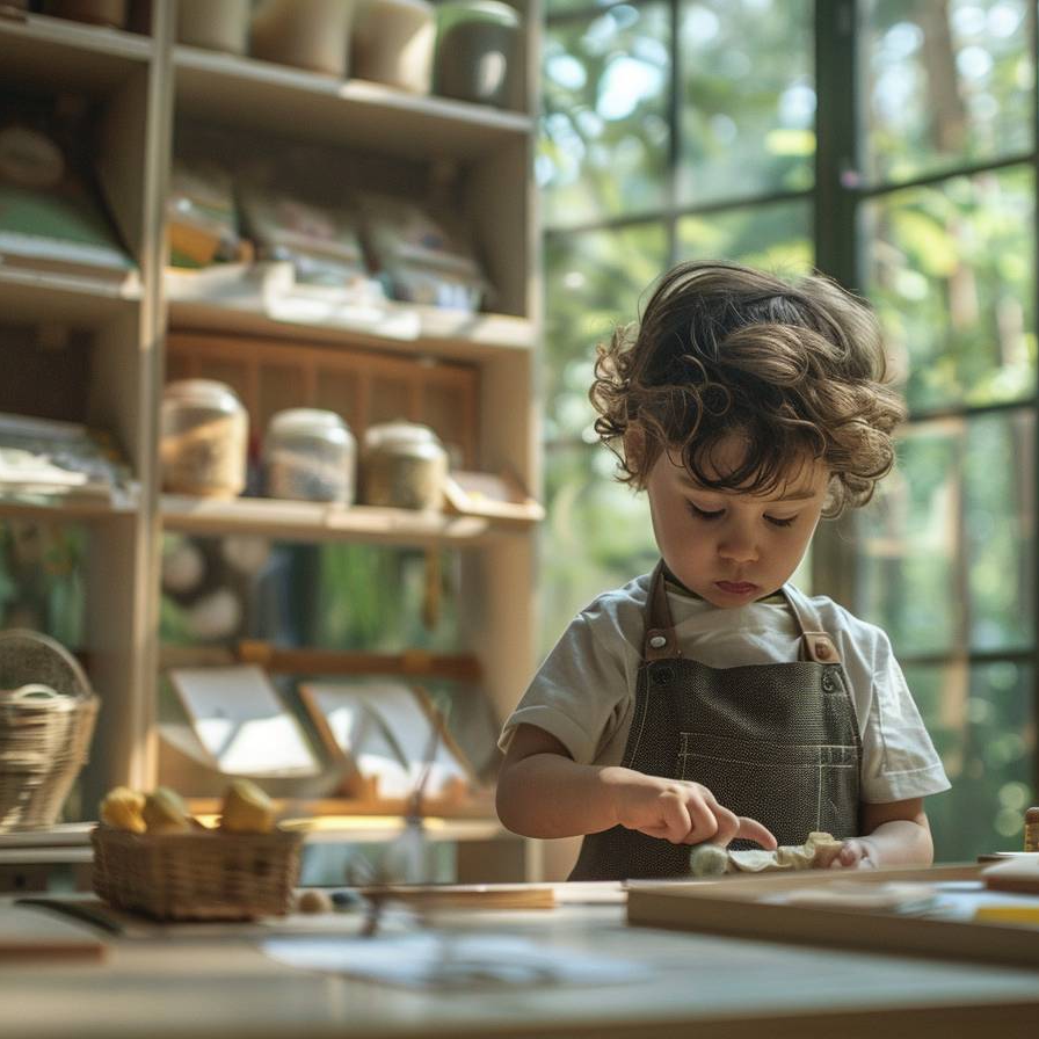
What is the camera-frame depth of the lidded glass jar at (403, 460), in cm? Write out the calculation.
Opposite edges: (403, 421), (403, 510)
Actual size across the line of sight ≈ 14.9 cm
Size in the image = 510 − 421 = 89 px
Focal length ≈ 1630 px
Depth = focal length × actual size ÷ size in the image = 1630 × 14.9 ÷ 89 = 272.9 cm
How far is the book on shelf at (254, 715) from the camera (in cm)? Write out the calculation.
Opposite edges: (170, 671), (321, 769)
Actual size across the line of sight ≈ 29.3 cm
Size in the image = √((321 − 170)² + (769 − 671)²) = 180 px
Depth = focal length × actual size ÷ size in the image = 1630 × 29.3 ÷ 180 = 265.3 cm
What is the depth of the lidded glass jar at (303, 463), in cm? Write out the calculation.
Opposite edges: (310, 408), (310, 503)
Actual size across the line of sight ≈ 15.4 cm
Size in the image = 503 − 408 = 95 px
Depth = focal length × actual size ÷ size in the image = 1630 × 15.4 ÷ 95 = 264.2 cm
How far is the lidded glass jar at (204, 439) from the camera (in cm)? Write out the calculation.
Opposite edges: (206, 379), (206, 498)
Actual size across the line of sight ≈ 18.4 cm
Size in the image = 498 − 379 = 119 px
Depth = focal length × actual size ÷ size in the image = 1630 × 18.4 ÷ 119 = 252.0 cm
